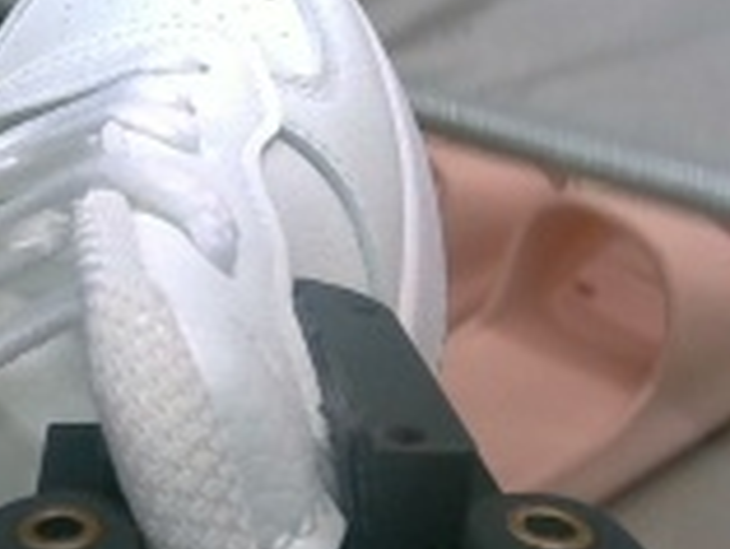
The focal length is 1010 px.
Depth comparison of the spot at column 709, row 439 and the spot at column 20, row 383: the farther is the spot at column 709, row 439.
The scene depth at the spot at column 723, row 476 is 42 cm.
The distance between the camera and the spot at column 569, row 220 comes out to 45 cm.
From the lens, the spot at column 416, row 388 is about 9 cm away.
In this photo, of the spot at column 518, row 281 and the spot at column 160, row 328, the one closer to the camera is the spot at column 160, row 328.
The distance of the spot at column 518, row 281 from the spot at column 569, row 220 is about 3 cm.
The segment joining the spot at column 160, row 328 and the spot at column 709, row 439 has a length of 39 cm.
